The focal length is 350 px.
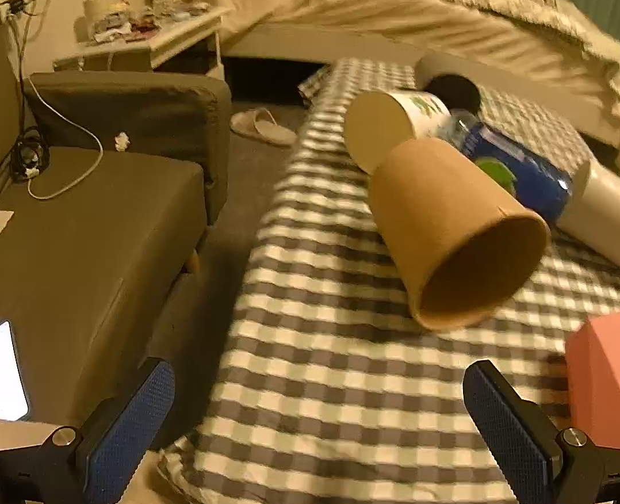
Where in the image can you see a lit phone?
[2, 371]

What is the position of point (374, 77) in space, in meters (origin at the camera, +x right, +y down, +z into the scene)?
(0.084, -0.231, 0.424)

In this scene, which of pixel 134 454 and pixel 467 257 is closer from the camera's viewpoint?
pixel 134 454

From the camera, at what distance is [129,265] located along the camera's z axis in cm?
47.2

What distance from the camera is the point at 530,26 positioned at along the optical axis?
2.848 feet

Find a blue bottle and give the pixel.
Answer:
(520, 167)

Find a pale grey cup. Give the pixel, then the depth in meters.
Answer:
[617,219], 0.201 meters

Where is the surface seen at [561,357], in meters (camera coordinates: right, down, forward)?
(0.162, 0.067, 0.179)

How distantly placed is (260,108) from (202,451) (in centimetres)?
131.3

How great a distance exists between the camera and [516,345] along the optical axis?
18.5 centimetres

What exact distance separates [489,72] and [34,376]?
1.437m

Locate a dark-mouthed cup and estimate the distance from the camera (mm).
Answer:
(451, 90), 318 mm

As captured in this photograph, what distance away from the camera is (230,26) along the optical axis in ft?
3.527

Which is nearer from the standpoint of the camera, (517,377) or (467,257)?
(517,377)

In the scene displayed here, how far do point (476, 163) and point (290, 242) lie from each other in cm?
13.8

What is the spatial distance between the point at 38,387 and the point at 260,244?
37.4cm

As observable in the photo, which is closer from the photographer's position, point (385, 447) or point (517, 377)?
point (385, 447)

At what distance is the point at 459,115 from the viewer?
0.234 meters

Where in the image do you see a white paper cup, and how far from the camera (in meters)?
(387,127), 0.246 meters

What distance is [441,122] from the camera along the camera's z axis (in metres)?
0.238

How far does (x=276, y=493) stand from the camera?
13.1 centimetres

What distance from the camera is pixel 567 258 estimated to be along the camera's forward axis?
0.236 metres

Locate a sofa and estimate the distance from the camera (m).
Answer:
(43, 236), 0.481 m
